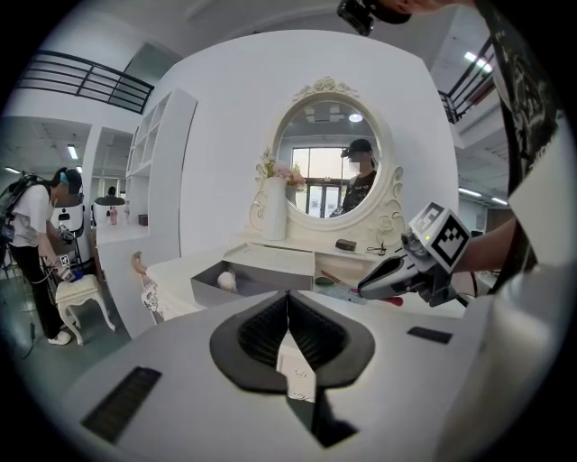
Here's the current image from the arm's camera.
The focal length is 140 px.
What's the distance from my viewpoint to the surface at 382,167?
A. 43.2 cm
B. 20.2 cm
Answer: A
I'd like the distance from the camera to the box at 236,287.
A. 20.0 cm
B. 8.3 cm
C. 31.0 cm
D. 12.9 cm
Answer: C
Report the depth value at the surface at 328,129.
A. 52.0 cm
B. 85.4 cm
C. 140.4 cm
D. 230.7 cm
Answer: A
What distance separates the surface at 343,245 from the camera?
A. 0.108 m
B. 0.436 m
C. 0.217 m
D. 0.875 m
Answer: B
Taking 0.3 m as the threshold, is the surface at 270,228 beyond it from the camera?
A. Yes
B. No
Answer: A
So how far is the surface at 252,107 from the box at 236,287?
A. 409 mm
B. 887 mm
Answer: B
